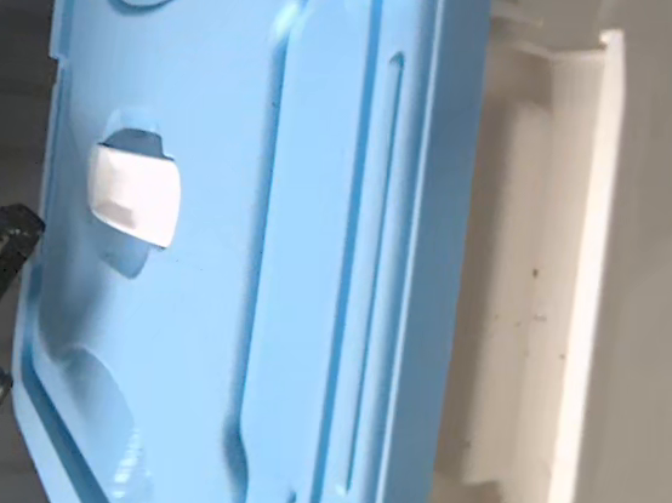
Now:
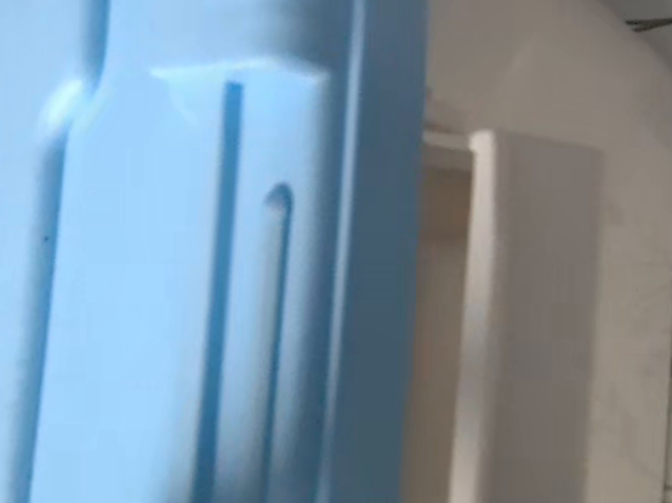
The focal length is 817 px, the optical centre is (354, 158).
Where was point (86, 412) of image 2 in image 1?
[288, 174]
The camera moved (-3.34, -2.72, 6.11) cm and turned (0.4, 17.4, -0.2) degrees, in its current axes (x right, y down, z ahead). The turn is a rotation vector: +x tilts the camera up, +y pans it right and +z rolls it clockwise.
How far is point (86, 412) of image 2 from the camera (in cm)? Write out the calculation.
Same point in image 1: (288, 174)
Lens distortion: small, but non-square pixels can throw off triangulation
Depth by eye: about 10.9 cm
